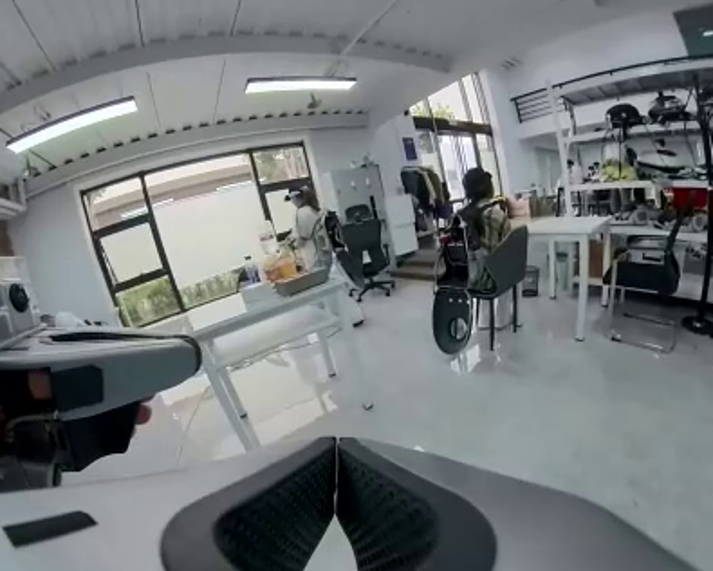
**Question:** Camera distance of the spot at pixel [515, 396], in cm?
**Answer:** 129.9

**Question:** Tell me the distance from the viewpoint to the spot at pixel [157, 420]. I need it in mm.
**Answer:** 1684

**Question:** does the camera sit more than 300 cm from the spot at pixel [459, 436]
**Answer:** no

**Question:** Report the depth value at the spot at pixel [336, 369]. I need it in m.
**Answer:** 2.011

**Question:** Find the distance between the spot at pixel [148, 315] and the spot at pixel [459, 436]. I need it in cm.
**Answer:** 432.3

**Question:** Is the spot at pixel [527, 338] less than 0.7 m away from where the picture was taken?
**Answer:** no

